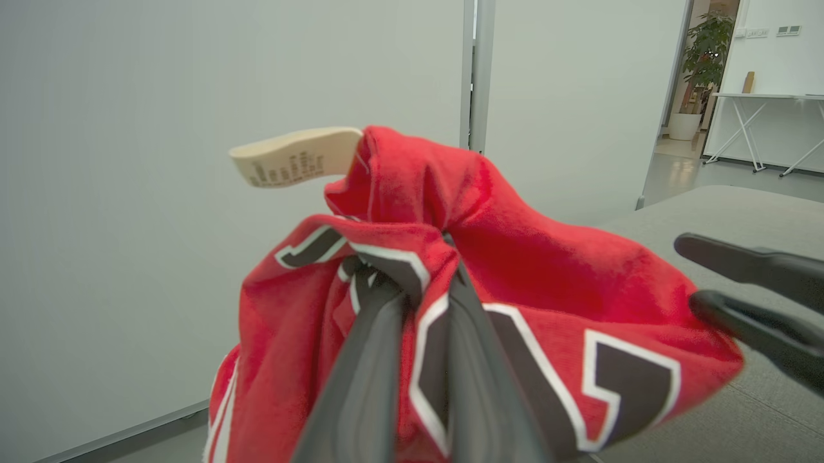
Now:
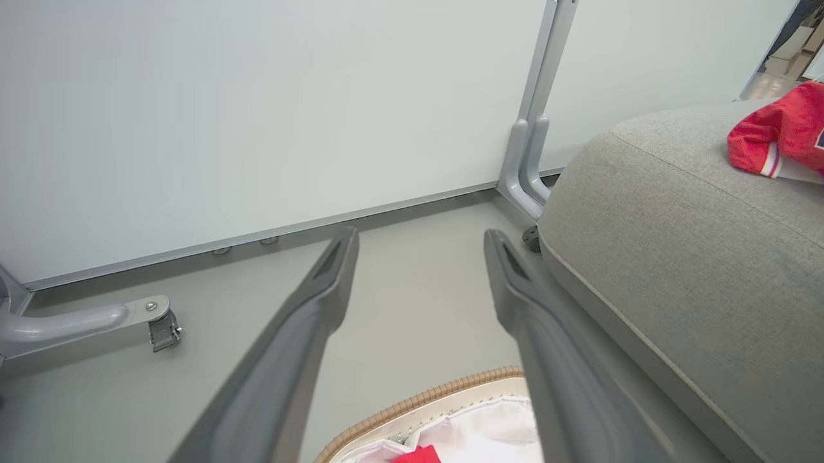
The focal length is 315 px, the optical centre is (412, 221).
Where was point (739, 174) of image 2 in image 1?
hidden
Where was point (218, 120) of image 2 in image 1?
[196, 300]
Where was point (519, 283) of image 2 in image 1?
moved
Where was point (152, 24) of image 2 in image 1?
[145, 238]
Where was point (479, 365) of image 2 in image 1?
out of view
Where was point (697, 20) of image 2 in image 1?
[582, 154]
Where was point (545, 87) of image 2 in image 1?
hidden
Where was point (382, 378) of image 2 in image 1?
out of view
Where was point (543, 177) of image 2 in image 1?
hidden
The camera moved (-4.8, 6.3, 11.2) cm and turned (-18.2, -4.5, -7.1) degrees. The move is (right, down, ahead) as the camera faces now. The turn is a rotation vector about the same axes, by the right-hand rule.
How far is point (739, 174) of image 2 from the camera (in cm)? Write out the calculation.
Match in image 1: hidden, so can't triangulate
Depth by eye ≈ 34.2 cm
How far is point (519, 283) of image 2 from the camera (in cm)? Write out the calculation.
Match in image 1: it moved, so can't triangulate
Depth by eye ≈ 8.1 cm
